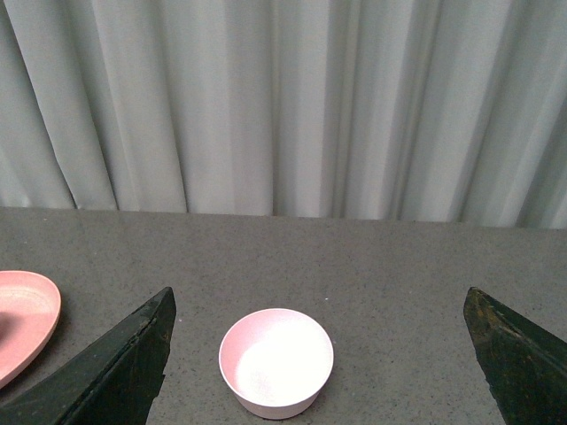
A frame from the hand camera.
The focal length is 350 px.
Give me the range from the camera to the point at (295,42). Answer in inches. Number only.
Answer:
22.5
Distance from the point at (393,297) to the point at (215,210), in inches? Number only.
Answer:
15.4
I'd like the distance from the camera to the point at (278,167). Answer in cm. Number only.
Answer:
69.6
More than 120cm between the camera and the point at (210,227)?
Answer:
No.
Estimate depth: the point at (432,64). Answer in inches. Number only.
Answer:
23.8
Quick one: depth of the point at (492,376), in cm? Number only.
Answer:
8.8
